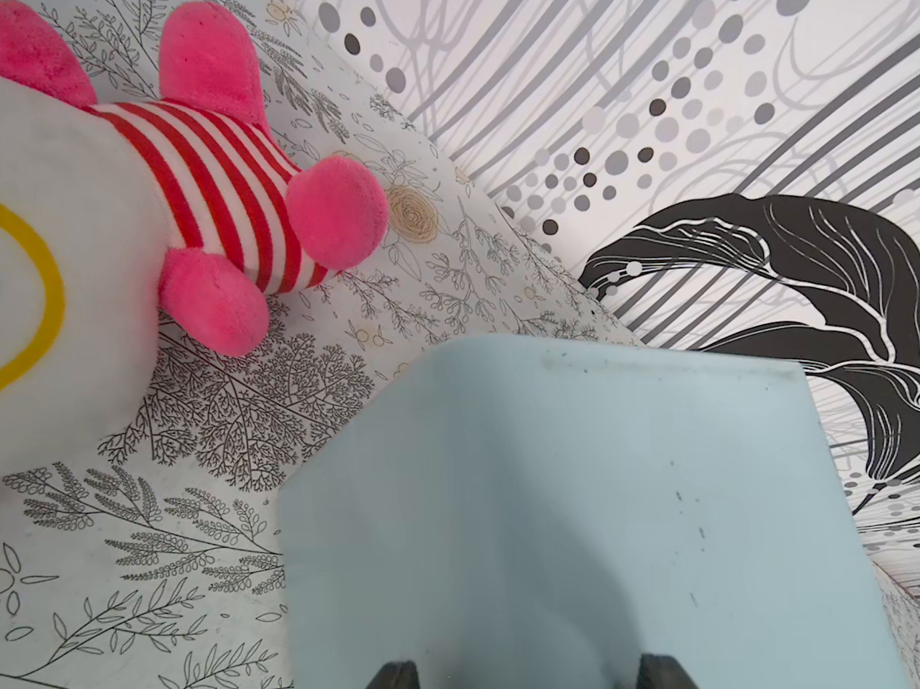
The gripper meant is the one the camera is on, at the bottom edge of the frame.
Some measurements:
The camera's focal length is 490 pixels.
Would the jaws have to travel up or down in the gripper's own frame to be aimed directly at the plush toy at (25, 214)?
Up
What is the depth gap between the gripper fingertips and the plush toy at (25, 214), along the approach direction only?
Approximately 7.7 centimetres
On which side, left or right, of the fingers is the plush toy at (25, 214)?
Left
